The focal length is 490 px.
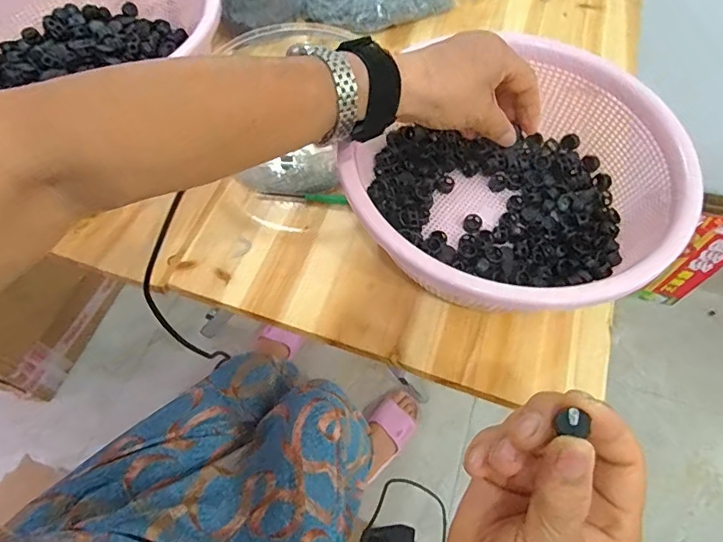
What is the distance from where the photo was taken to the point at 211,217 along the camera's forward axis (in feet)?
1.57

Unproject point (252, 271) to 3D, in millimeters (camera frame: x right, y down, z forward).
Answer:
(-99, 1, 447)

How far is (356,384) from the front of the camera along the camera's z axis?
118.2 cm

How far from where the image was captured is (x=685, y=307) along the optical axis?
1.28 m

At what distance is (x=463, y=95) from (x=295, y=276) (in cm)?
21.5

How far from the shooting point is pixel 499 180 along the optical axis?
0.49 metres

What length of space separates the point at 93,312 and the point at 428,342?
108.9 centimetres

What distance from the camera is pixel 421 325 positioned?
420 mm

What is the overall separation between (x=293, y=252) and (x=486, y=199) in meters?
0.20

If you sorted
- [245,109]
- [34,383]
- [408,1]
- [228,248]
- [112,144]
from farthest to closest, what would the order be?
1. [34,383]
2. [408,1]
3. [228,248]
4. [245,109]
5. [112,144]

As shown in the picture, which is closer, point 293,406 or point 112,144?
point 112,144

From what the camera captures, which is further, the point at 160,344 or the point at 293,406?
the point at 160,344

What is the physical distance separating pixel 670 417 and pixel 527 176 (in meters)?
1.00

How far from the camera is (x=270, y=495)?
22.17 inches

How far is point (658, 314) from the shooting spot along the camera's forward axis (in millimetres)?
1272

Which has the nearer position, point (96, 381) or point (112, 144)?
point (112, 144)

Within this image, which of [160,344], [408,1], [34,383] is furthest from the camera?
[160,344]

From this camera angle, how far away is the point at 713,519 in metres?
1.06

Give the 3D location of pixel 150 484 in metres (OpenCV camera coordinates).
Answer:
(-0.232, 0.234, 0.536)

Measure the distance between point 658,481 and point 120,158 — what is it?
130.0 centimetres

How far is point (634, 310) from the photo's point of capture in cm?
127.3

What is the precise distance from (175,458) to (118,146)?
44.1cm

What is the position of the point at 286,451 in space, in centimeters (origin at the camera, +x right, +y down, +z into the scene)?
(-9.2, 22.4, 60.4)
